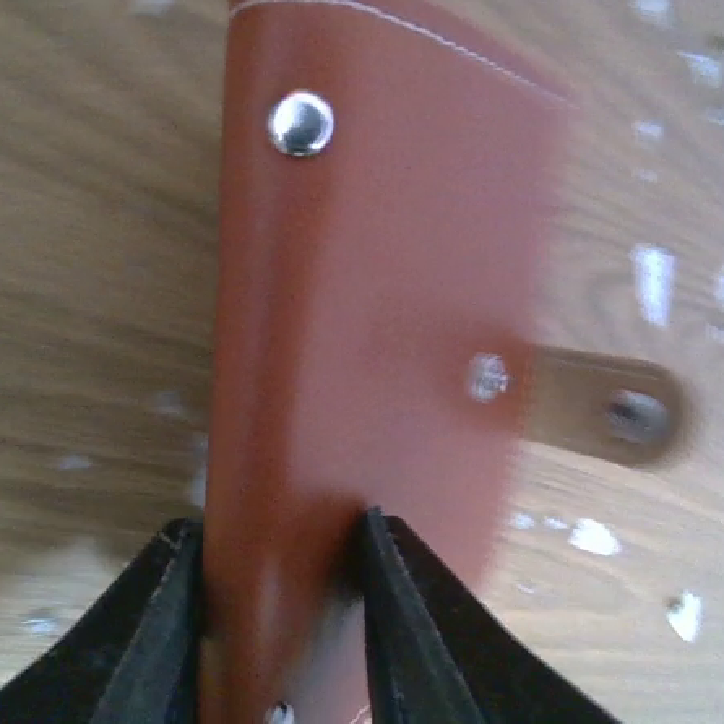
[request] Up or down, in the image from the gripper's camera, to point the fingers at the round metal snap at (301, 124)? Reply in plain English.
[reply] Shift up.
